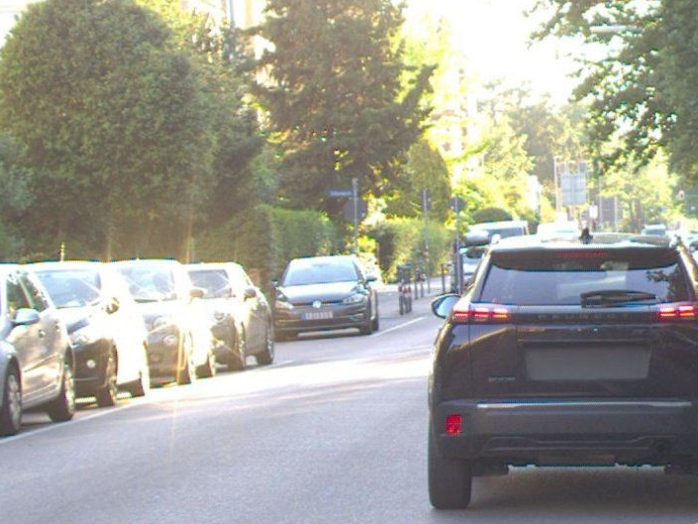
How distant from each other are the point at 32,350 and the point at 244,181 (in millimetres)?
46679

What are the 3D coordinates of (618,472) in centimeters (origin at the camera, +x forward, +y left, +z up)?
(1838, -146, -114)

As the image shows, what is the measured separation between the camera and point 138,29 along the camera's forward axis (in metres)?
63.3

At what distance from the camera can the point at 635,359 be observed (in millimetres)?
17864

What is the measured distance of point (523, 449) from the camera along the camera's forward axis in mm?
17910

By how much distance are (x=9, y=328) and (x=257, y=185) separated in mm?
46839

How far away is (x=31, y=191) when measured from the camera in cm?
6060

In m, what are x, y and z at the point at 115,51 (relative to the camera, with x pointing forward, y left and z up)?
(63.08, 4.33, 3.88)

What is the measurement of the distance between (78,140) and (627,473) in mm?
45248

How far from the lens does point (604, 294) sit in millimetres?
18045

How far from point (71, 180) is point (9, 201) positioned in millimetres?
5139

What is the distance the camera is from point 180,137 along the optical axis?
63.2 meters

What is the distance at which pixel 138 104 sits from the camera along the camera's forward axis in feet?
207

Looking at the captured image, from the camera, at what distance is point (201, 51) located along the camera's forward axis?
207 feet

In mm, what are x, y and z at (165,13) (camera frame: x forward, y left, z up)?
(63853, 3426, 4631)

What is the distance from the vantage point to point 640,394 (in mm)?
17950
